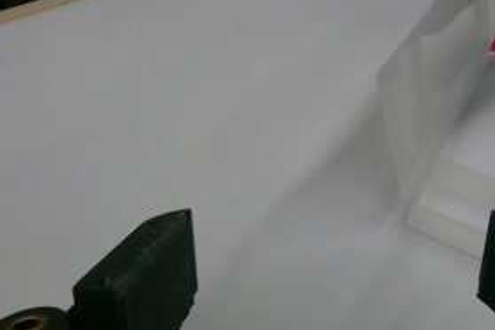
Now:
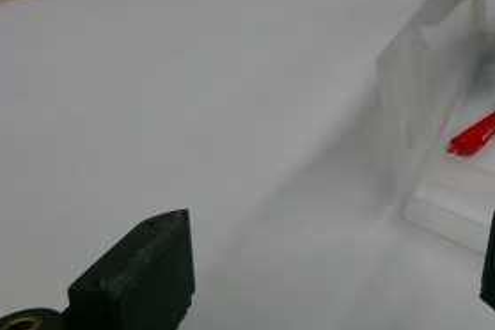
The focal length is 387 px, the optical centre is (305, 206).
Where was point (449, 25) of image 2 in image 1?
[451, 36]
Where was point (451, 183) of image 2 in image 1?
[453, 190]
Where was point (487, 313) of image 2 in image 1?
[486, 314]
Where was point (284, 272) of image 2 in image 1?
[289, 278]
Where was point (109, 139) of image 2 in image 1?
[120, 149]
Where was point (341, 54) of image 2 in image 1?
[346, 63]
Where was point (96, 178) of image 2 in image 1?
[109, 187]
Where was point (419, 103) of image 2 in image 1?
[420, 113]
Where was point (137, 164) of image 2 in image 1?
[148, 173]
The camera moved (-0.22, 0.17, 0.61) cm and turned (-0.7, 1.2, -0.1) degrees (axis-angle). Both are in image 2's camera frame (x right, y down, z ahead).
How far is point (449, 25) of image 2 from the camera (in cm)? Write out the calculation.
Match in image 1: (451, 36)
Lens distortion: small
With the camera's turn undone = (451, 36) rotated by (0.7, -1.2, 0.1) degrees = (443, 32)
Disparity in y = 32 - 25 = 7 px, too small to triangulate
Estimated depth ≈ 24.1 cm
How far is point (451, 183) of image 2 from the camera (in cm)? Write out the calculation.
Match in image 1: (453, 190)
Lens distortion: small
With the camera's turn undone = (453, 190) rotated by (0.7, -1.2, 0.1) degrees = (444, 186)
Disparity in x = 444 - 451 = -7 px, too small to triangulate
Estimated depth ≈ 23.5 cm
